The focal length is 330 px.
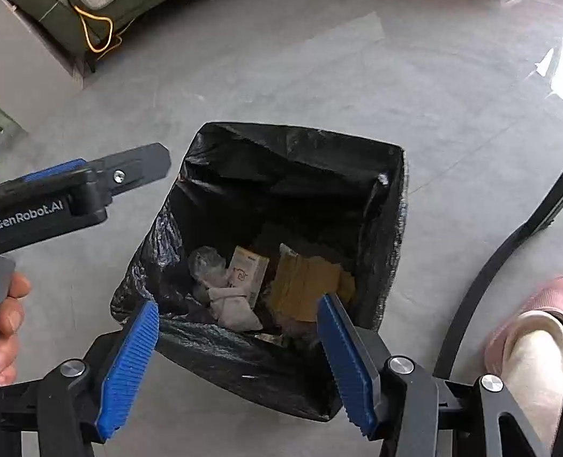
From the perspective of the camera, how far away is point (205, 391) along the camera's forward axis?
0.53 m

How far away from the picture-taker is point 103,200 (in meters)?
0.11

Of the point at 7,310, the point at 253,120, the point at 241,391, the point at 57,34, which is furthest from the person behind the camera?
the point at 57,34

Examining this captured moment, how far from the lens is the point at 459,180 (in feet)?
1.95

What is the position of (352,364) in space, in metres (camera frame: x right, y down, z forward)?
(0.021, 0.038, 0.086)

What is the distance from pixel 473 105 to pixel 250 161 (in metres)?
0.58

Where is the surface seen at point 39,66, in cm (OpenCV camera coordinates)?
(-93.7, -65.1, 92.5)

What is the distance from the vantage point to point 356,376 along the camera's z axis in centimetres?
8.2

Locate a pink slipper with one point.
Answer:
(555,295)

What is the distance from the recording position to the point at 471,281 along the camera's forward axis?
1.679 feet

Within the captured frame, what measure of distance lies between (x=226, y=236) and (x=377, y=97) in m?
0.50

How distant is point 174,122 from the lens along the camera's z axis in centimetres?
85.3

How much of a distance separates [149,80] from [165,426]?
41.12 inches

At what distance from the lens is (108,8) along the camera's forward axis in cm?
94.4

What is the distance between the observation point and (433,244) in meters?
0.56

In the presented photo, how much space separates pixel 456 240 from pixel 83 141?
1.12m

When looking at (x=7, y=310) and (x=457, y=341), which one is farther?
(x=457, y=341)
